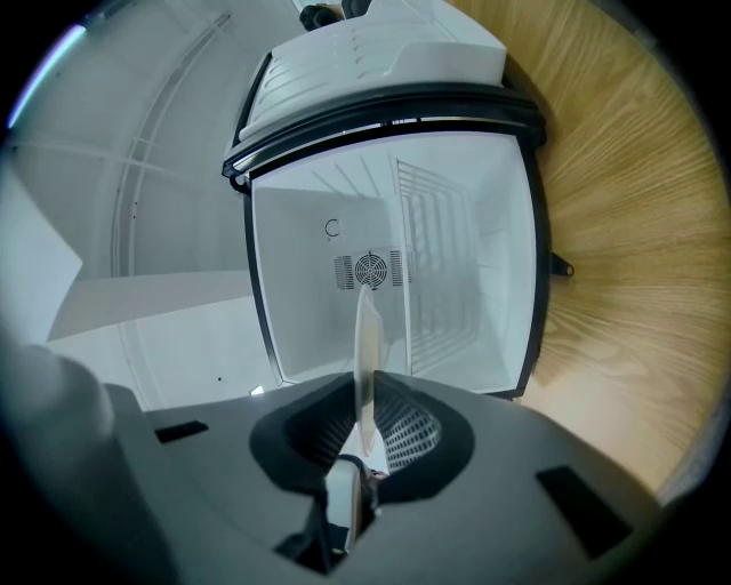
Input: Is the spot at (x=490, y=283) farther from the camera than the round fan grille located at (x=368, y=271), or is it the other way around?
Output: The round fan grille located at (x=368, y=271).
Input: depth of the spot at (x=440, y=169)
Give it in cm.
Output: 24.9 centimetres.
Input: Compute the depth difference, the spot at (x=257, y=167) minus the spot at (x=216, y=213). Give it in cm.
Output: -168.0 centimetres.
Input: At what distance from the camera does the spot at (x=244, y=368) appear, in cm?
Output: 233.0 centimetres.
